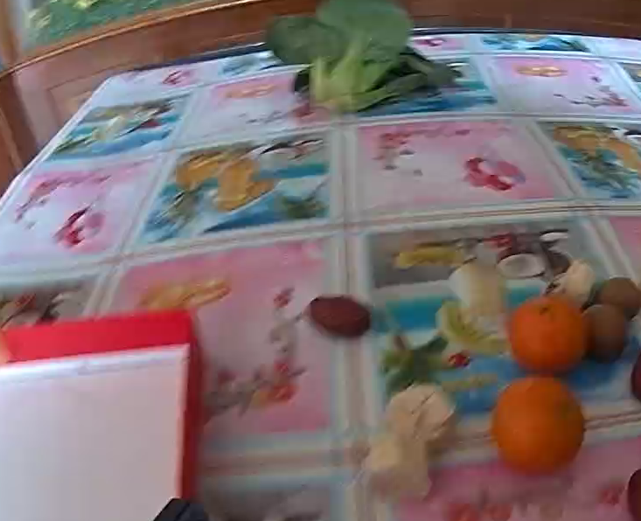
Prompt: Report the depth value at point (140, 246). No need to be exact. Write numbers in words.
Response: three hundred twenty-eight millimetres

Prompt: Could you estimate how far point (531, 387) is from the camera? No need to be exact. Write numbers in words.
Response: one hundred seventy-one millimetres

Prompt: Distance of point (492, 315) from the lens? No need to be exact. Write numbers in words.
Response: two hundred forty-one millimetres

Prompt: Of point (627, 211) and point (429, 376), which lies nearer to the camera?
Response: point (429, 376)

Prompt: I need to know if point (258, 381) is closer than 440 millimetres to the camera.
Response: yes

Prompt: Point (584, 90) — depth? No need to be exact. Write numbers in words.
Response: four hundred fifty-seven millimetres

